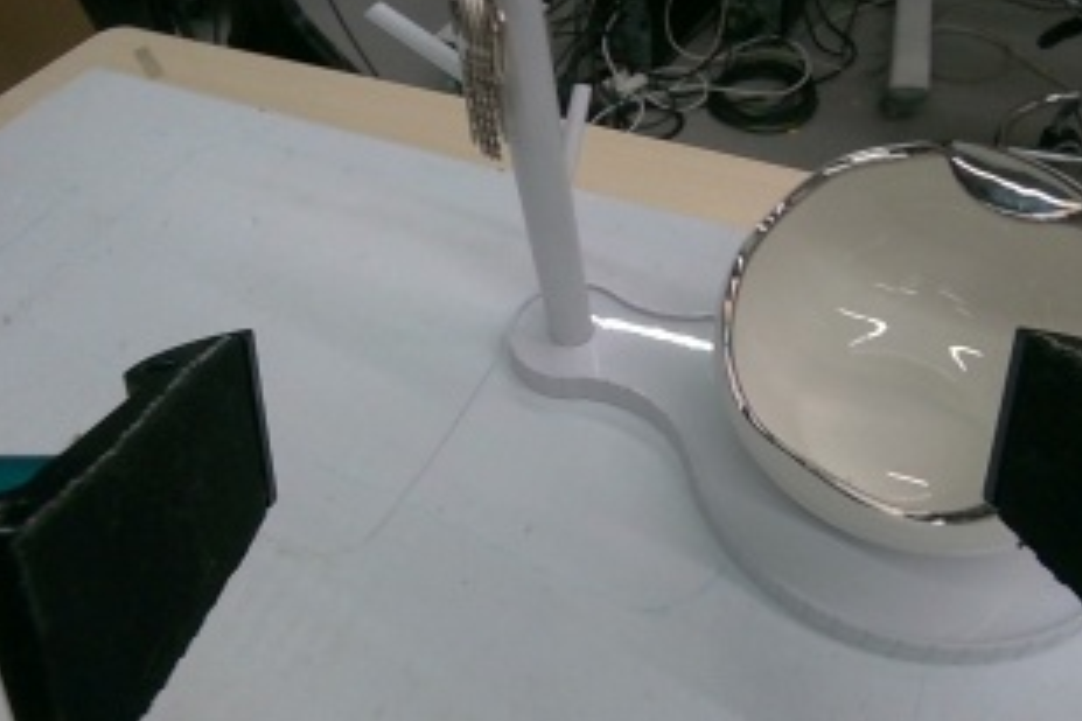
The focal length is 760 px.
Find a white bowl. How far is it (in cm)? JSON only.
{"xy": [936, 246], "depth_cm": 27.2}
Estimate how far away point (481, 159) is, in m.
0.475
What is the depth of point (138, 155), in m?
0.517
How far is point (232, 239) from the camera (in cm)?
44.4
